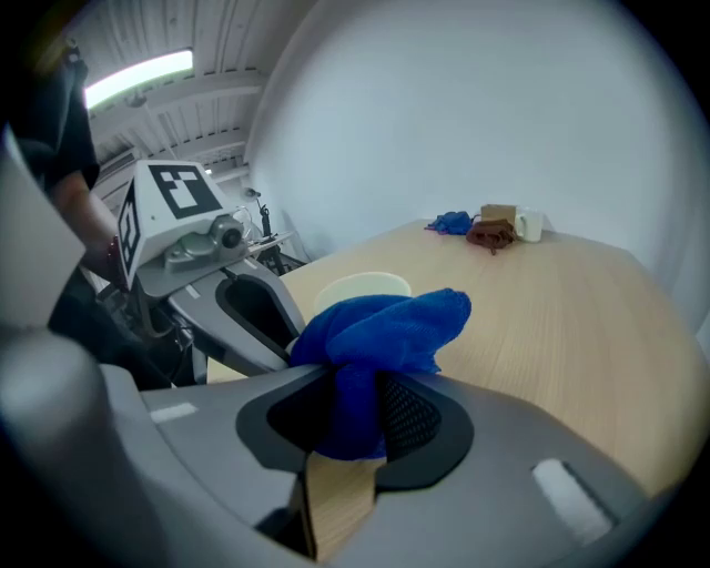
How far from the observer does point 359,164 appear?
1.027 meters

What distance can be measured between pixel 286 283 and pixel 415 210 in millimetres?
804

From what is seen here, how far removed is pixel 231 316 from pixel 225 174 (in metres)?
6.092

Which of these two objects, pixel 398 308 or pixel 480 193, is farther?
pixel 480 193

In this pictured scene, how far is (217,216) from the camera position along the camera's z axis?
0.368ft

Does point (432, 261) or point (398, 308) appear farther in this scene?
point (432, 261)

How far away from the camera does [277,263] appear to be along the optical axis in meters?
1.785

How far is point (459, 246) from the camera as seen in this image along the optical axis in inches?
16.97

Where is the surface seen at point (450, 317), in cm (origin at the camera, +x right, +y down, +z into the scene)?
(5.7, 2.3, 9.2)

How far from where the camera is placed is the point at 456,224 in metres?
0.525

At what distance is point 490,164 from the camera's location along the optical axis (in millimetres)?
485

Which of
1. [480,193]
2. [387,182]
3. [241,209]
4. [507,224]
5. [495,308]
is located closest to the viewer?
[495,308]

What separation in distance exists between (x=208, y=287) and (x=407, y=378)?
0.470 feet

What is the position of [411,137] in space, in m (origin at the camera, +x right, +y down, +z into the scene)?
(0.276, -0.729, 0.674)

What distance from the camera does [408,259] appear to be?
423 mm

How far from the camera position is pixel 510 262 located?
0.985 feet

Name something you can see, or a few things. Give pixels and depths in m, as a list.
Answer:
- bunched blue cloth (382, 327): 0.092 m

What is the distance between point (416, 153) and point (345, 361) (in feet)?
3.207
